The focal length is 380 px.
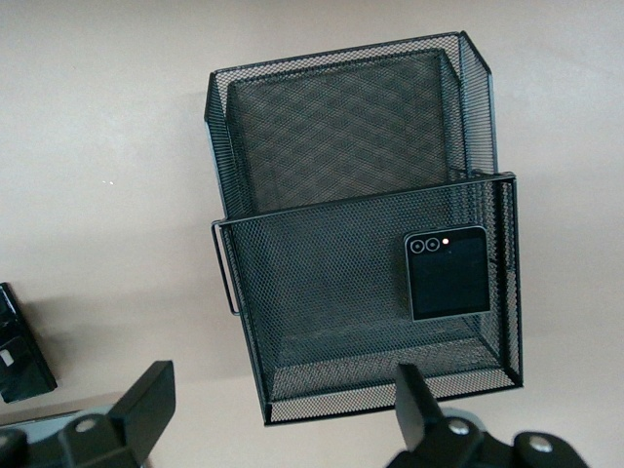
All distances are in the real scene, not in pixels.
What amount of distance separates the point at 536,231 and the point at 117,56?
1.775 ft

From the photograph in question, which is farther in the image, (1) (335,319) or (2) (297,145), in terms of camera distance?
(1) (335,319)

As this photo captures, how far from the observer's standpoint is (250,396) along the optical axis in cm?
51.9

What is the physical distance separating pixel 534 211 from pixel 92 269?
56.1cm

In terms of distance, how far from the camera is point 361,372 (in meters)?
0.399

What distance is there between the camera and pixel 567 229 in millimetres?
472

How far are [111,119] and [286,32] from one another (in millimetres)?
224

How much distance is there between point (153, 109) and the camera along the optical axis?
433 millimetres

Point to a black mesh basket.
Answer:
(342, 53)

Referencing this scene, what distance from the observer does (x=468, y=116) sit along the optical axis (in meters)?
0.371

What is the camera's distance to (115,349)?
0.501 metres

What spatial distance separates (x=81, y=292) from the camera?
0.483 meters

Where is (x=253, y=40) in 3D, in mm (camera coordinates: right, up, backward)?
(-67, 218, -418)

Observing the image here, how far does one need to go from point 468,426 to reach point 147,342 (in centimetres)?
48.5

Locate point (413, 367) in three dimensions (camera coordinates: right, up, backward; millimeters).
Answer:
(38, -50, -143)

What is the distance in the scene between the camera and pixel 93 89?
42.8 cm

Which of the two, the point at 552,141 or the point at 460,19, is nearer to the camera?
the point at 460,19

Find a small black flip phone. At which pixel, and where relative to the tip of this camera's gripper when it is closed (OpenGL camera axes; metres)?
(447, 273), offset (0.128, 0.026, -0.168)

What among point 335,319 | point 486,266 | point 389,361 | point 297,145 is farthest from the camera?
point 335,319
